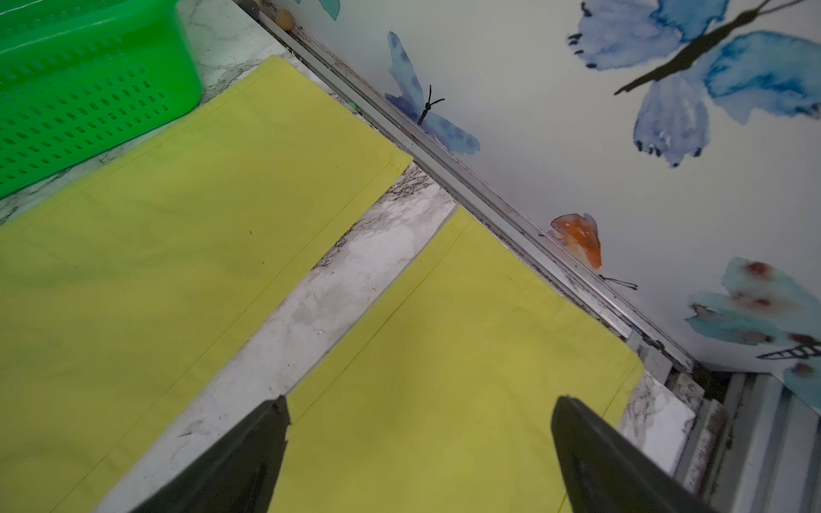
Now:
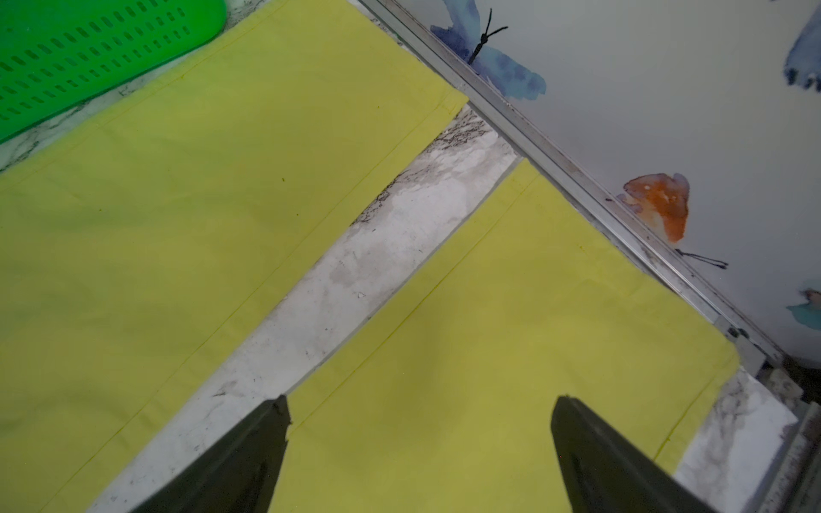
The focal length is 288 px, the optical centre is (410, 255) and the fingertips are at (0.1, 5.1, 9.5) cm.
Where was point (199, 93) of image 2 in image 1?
[175, 159]
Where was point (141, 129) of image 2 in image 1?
[120, 193]
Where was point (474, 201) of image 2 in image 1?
[420, 243]
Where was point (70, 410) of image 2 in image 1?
[35, 462]
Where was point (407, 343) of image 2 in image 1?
[362, 371]
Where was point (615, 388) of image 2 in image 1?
[545, 397]
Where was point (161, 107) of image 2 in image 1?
[139, 172]
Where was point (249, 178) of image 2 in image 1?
[219, 233]
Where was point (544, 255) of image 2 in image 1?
[481, 286]
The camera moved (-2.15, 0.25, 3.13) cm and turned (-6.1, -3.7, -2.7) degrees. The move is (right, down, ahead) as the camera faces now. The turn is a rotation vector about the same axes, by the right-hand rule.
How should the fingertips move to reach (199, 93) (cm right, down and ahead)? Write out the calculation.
Match in image 1: (175, 159)
Lens distortion: small, but non-square pixels can throw off triangulation
Depth by eye ≈ 21.8 cm
Right of the camera ≈ -16.0 cm
Down from the camera ≈ -11.5 cm
Offset = (right, down, depth) - fingertips = (-16.0, -11.5, 21.8) - (0.1, 5.1, 9.5) = (-16.1, -16.6, 12.3) cm
Between the fingers? no
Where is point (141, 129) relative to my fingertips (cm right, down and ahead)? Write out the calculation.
Match in image 1: (120, 193)
Lens distortion: small, but non-square pixels can throw off triangulation
Depth by eye ≈ 20.7 cm
Right of the camera ≈ -19.4 cm
Down from the camera ≈ -8.4 cm
Offset = (right, down, depth) - fingertips = (-19.4, -8.4, 20.7) - (0.1, 5.1, 9.5) = (-19.5, -13.5, 11.2) cm
Between the fingers? no
